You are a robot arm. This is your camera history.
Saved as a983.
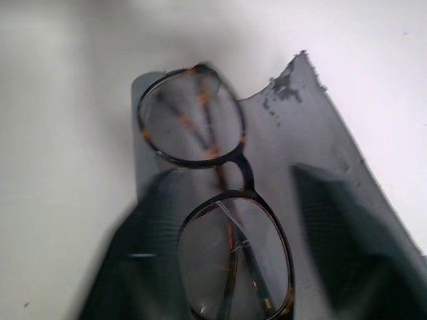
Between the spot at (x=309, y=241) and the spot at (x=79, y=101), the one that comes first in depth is the spot at (x=309, y=241).
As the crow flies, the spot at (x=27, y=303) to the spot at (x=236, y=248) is nine centimetres.
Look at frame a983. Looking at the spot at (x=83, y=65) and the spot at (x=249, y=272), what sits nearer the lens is the spot at (x=249, y=272).
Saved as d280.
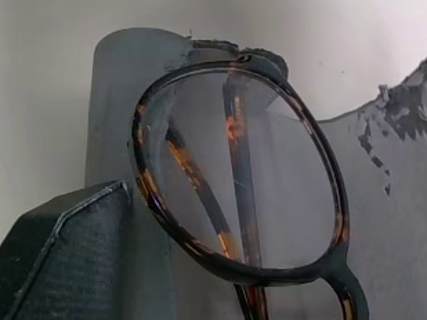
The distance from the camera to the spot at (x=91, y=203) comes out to eight centimetres.
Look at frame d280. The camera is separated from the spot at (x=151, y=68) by twelve centimetres.
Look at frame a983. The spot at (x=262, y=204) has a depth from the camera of fourteen centimetres.
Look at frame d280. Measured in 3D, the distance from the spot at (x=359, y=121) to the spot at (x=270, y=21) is six centimetres.
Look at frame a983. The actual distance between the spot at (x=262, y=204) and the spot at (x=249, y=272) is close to three centimetres.
